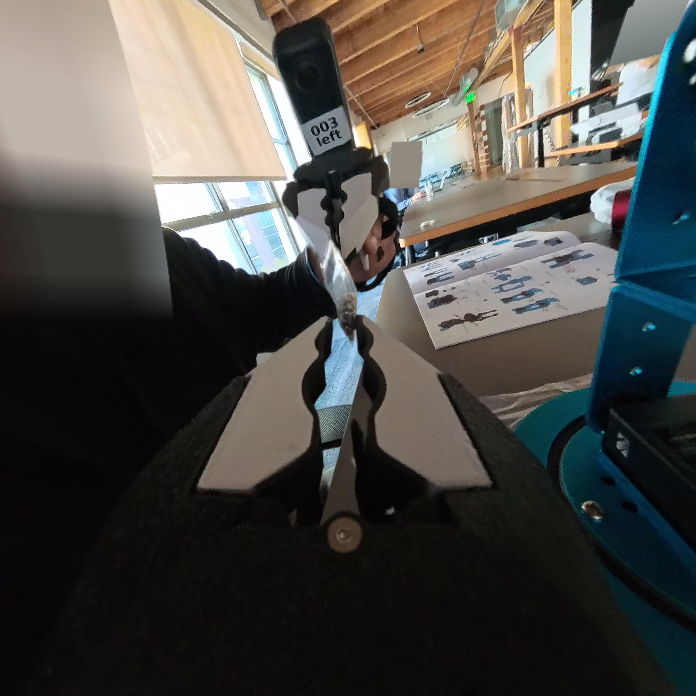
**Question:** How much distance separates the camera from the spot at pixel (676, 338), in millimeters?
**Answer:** Approximately 94 mm.

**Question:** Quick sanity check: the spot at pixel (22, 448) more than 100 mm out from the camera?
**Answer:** Yes.

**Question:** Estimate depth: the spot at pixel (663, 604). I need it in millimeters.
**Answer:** Approximately 78 mm.

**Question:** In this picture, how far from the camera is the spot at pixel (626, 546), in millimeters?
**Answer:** Approximately 90 mm.

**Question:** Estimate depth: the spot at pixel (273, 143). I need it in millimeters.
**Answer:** Approximately 3346 mm.

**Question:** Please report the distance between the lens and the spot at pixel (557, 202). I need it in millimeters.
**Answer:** Approximately 972 mm.

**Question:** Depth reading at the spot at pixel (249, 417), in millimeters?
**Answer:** Approximately 79 mm.

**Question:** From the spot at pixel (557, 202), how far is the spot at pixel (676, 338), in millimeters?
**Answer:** Approximately 1162 mm.

